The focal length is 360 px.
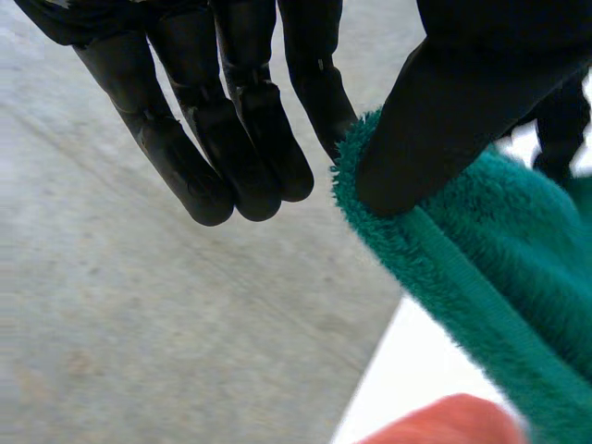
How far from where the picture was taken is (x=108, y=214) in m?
0.597

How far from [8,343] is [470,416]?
604 millimetres

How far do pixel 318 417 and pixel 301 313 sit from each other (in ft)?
0.585

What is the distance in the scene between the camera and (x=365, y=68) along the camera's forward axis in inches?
35.08

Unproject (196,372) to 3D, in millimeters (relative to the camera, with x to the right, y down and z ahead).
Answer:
(-161, 236, 579)

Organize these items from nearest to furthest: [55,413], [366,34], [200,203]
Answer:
[200,203]
[55,413]
[366,34]

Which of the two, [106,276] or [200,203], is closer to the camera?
[200,203]

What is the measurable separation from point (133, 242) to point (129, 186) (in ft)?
0.326

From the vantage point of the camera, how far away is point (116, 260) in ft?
1.913

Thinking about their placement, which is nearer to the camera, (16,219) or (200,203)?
(200,203)

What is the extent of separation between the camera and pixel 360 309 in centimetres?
69.8

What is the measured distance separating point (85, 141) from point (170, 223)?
201mm

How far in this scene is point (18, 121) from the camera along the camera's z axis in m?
0.588

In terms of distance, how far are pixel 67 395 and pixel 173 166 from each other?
1.849 ft

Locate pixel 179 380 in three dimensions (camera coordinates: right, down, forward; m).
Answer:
(-0.184, 0.245, 0.569)

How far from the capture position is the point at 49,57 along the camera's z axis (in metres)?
0.632

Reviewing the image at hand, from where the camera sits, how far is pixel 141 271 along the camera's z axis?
59.2cm

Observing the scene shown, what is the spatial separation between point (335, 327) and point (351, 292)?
7.6 cm

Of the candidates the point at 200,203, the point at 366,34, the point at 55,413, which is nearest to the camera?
the point at 200,203

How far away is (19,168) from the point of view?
572mm

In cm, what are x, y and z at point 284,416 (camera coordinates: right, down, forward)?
(-2.1, 32.1, 60.4)

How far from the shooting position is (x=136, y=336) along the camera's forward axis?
566 millimetres

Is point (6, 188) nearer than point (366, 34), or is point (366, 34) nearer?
point (6, 188)
